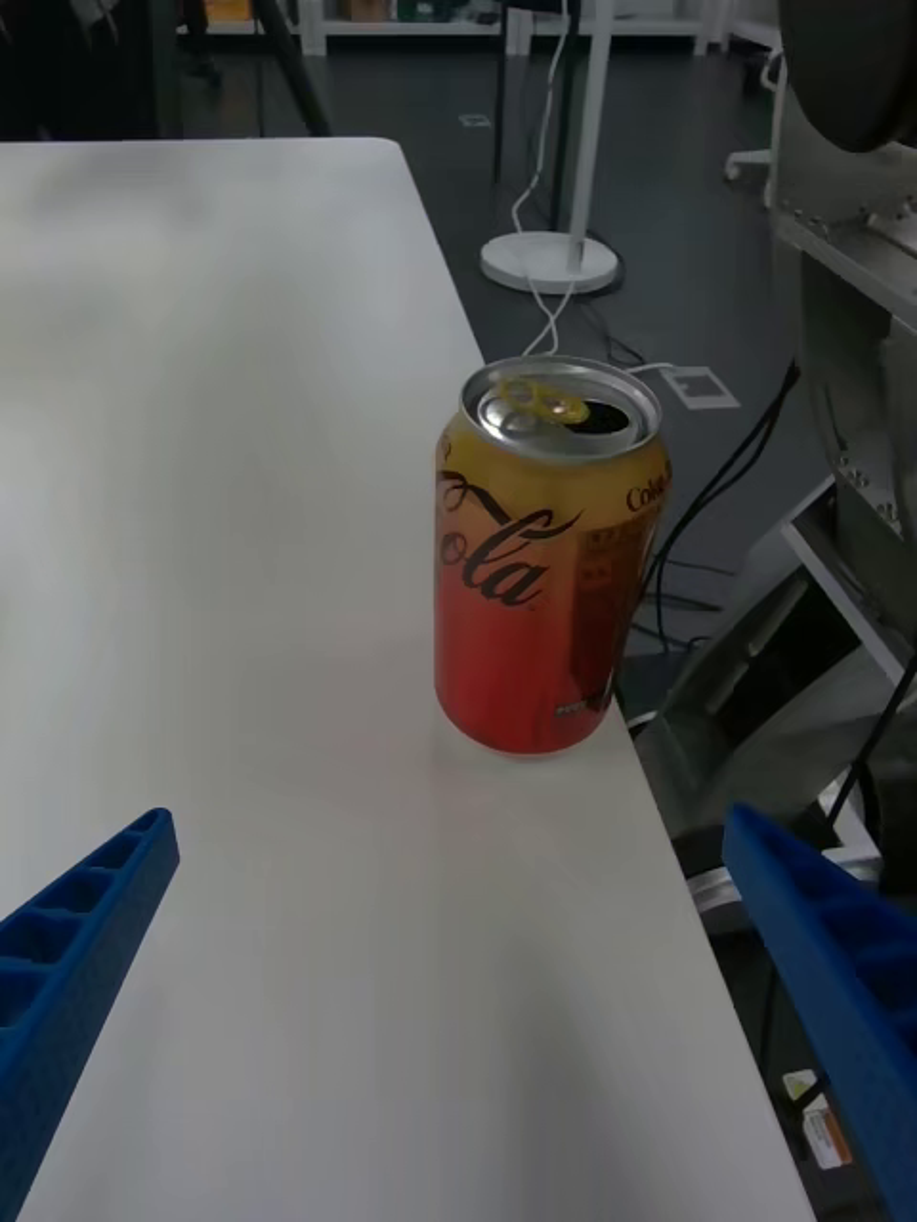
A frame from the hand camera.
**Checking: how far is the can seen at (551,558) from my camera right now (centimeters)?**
about 19.9 cm

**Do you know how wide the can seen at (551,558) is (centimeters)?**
about 6.2 cm

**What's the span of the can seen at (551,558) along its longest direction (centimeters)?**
about 13.0 cm

